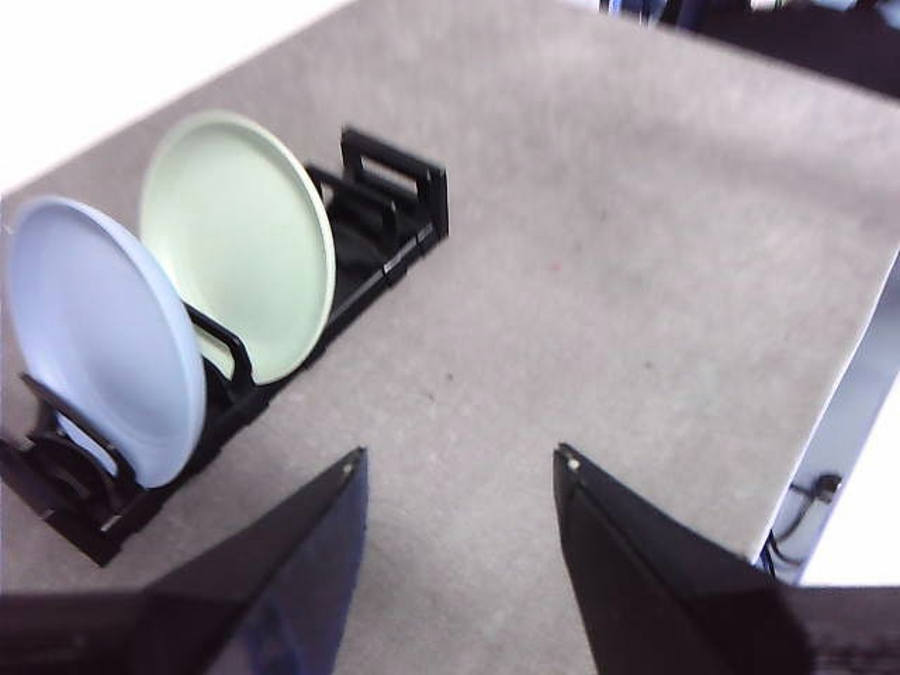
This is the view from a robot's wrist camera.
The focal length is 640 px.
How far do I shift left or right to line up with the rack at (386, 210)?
That's 64 millimeters left.
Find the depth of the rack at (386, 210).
Its depth is about 548 millimeters.
